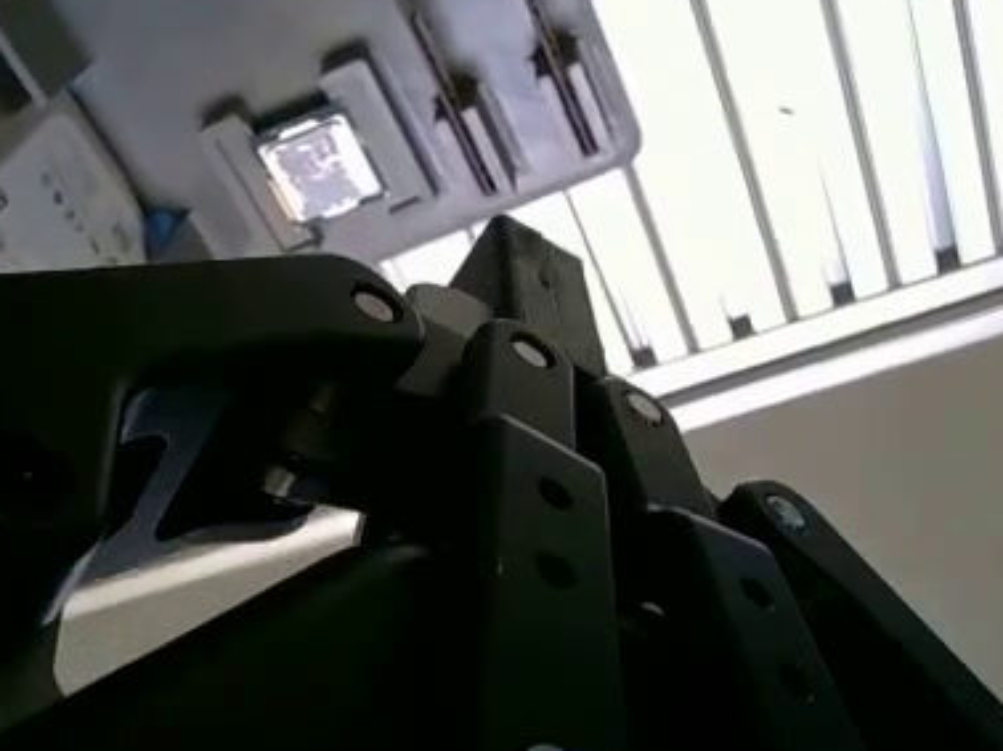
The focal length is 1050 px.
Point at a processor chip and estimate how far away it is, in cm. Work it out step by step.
Pixel: (322, 171)
Opposite edges: (295, 122), (342, 214)
Apparent span = √((342 - 295)² + (214 - 122)²) = 103 px
Physical span ≈ 3.5 cm
Distance from the camera = focal length × physical span / apparent span = 1050 × 3.5 / 103 = 35.7 cm
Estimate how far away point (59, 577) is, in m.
0.072
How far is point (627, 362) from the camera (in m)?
0.418
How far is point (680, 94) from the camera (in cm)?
35.9
